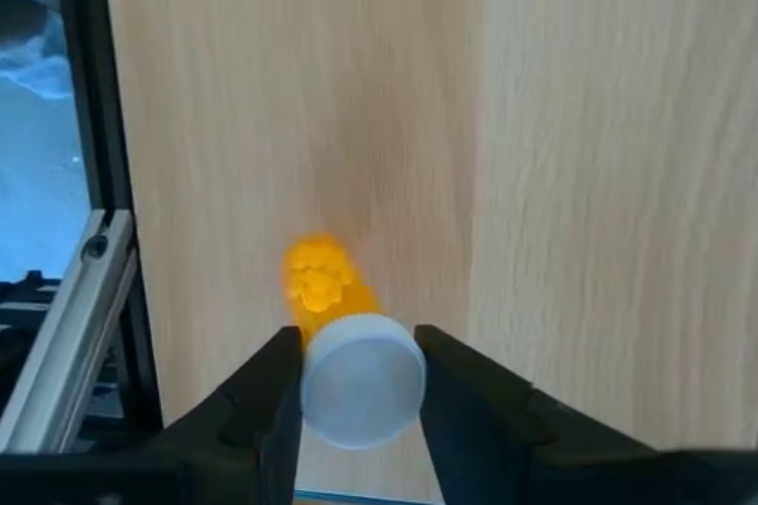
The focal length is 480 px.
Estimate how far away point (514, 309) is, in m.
0.149
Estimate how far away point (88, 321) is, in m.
0.189
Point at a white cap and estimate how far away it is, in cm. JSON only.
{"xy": [364, 379], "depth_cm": 9.0}
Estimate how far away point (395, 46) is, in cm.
13.5
